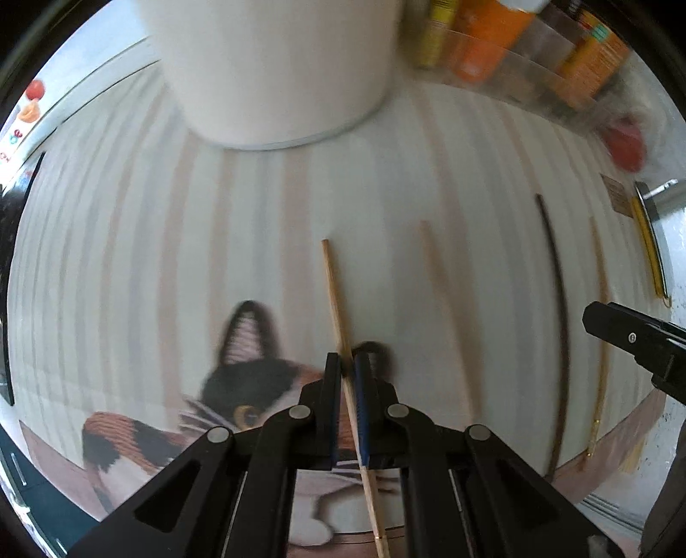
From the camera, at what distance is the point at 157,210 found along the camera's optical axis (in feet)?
0.452

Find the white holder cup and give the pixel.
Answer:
(274, 68)

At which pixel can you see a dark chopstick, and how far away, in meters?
(564,309), 0.142 meters

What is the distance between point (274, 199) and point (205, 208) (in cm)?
4.5

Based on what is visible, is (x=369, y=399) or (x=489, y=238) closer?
(x=369, y=399)

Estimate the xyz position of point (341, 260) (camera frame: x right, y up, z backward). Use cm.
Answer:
(-0.3, 1.7, -13.8)

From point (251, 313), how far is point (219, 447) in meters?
0.082

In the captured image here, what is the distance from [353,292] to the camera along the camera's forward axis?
0.137m

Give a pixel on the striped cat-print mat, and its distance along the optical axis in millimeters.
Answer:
(171, 241), 134 millimeters

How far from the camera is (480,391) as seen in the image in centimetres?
13.2

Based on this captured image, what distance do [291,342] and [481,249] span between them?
0.123 metres

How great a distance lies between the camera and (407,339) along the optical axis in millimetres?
135

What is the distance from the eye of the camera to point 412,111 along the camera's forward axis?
15.9cm

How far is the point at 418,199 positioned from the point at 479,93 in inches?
6.11

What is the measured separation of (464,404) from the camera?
13.1 cm

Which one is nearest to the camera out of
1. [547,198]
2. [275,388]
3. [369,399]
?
[369,399]

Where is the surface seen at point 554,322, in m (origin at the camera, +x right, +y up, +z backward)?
(0.143, -0.021, -0.139)

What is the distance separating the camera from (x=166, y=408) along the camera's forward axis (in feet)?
0.396

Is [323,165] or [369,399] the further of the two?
[323,165]

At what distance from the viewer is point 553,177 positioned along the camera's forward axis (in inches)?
6.26

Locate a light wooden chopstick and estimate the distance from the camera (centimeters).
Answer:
(334,292), 13.5 centimeters
